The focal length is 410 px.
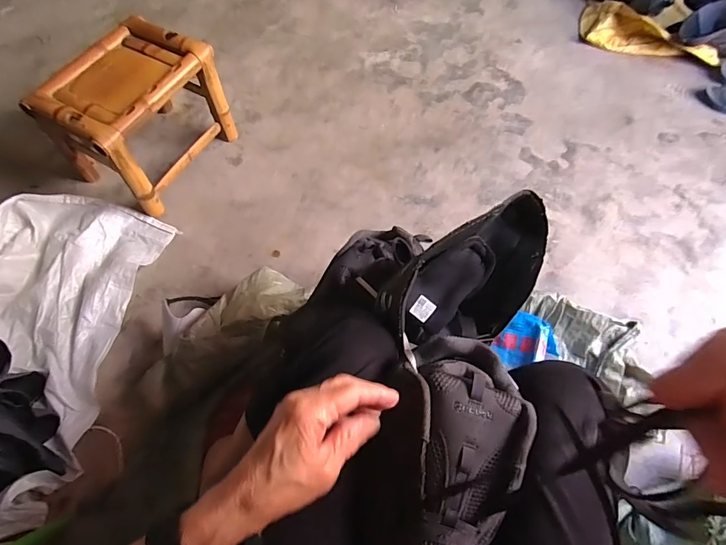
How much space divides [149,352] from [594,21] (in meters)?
1.67

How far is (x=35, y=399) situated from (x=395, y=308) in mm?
801

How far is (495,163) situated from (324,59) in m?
0.66

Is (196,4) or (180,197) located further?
(196,4)

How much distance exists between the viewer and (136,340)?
0.86m

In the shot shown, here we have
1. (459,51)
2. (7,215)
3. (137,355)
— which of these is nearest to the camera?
(137,355)

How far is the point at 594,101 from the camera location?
127.8cm

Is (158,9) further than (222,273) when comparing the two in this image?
Yes

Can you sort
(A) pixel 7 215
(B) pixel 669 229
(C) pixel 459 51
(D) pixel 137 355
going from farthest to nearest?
(C) pixel 459 51 → (B) pixel 669 229 → (A) pixel 7 215 → (D) pixel 137 355

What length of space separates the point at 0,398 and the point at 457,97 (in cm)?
134.0

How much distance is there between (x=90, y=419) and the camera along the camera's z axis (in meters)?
0.76

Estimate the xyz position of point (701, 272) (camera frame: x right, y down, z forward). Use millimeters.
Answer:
(761, 5, 1010)

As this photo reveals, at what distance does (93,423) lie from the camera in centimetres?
75.5

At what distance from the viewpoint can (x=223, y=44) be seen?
1.42 m

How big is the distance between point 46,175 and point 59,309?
0.49 meters

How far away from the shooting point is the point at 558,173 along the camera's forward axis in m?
1.13

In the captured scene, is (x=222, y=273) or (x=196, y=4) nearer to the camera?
(x=222, y=273)

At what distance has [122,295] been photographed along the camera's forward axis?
89.5 cm

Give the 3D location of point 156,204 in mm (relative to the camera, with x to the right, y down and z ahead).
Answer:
(-535, -174, 1018)

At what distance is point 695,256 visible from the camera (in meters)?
1.03

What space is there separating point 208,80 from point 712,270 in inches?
49.75

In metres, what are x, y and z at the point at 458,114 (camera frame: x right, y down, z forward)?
(0.268, -0.454, 1.247)

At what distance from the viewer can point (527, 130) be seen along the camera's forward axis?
1213 mm
